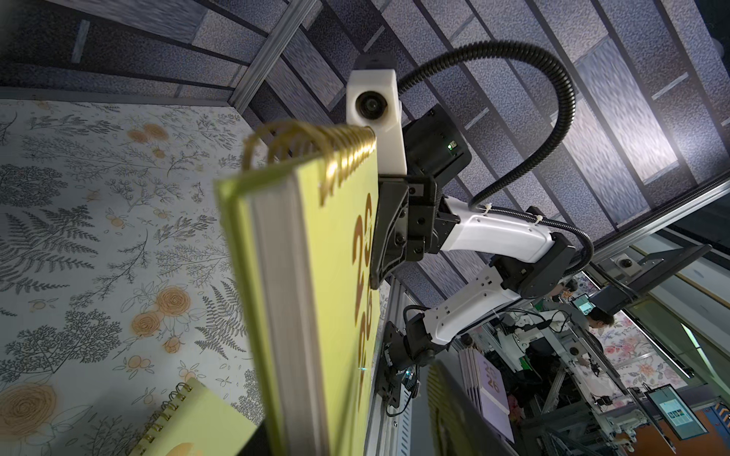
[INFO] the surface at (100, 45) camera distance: 42.1 cm.
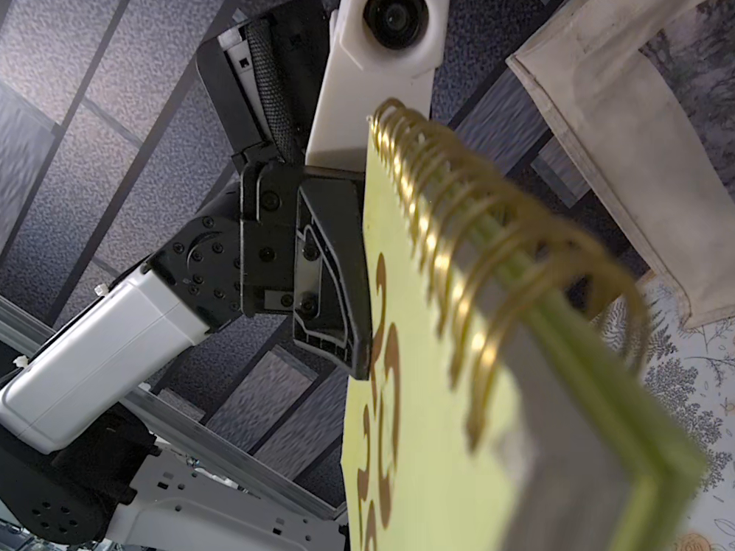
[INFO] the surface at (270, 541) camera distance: 41.9 cm.
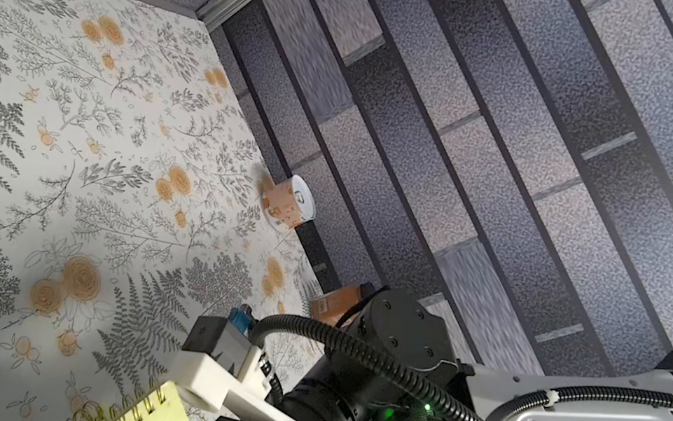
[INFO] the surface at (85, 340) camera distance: 37.3 cm.
